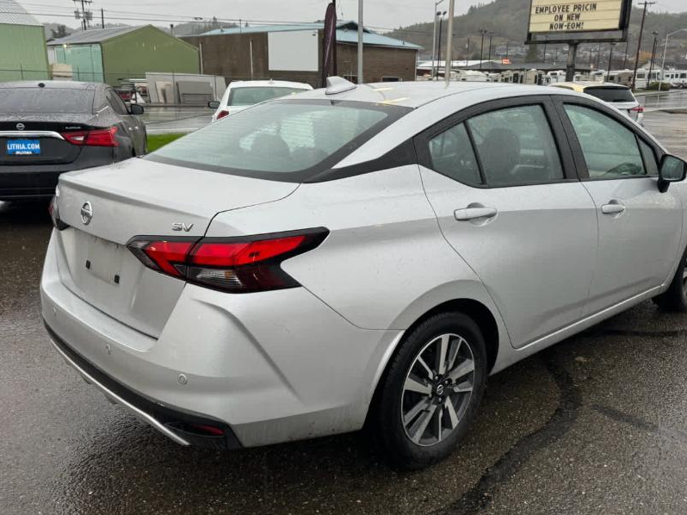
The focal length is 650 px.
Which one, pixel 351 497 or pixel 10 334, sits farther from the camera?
pixel 10 334

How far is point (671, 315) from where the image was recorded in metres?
4.67

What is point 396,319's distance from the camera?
2.43 meters

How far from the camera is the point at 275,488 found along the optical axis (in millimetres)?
2707

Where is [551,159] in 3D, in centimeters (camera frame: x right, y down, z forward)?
(108, -51, 334)

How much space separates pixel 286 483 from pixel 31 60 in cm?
4367

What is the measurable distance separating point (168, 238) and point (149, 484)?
3.76ft

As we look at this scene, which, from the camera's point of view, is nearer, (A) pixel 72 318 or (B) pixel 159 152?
(A) pixel 72 318

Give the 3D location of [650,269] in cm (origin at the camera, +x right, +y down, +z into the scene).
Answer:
(191, 7, 398)

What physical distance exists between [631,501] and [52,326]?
101 inches

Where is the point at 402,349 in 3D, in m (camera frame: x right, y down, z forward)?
(0.23, 0.36, 2.52)

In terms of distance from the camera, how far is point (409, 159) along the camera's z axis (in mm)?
2697

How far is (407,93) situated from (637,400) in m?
2.05

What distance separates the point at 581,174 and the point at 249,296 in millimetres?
2117

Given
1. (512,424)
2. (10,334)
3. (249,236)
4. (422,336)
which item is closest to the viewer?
(249,236)

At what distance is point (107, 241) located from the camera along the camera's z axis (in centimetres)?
255

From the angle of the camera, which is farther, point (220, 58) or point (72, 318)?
point (220, 58)

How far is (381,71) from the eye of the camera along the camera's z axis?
57864 millimetres

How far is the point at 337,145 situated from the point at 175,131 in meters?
16.4

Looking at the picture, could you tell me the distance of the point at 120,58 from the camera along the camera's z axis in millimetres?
55687

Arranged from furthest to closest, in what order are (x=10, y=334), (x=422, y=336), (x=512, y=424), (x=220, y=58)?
(x=220, y=58) → (x=10, y=334) → (x=512, y=424) → (x=422, y=336)

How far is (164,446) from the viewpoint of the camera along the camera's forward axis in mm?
3031

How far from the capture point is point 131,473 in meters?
2.82
